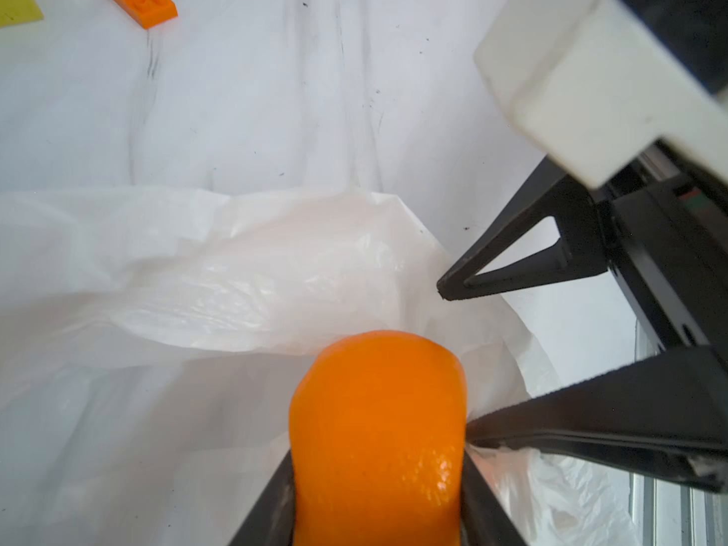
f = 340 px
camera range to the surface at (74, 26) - 27.3 centimeters
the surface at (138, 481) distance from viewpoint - 17.6 centimeters
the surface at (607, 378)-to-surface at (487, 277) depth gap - 7.2 centimeters
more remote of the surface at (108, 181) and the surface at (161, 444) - the surface at (108, 181)
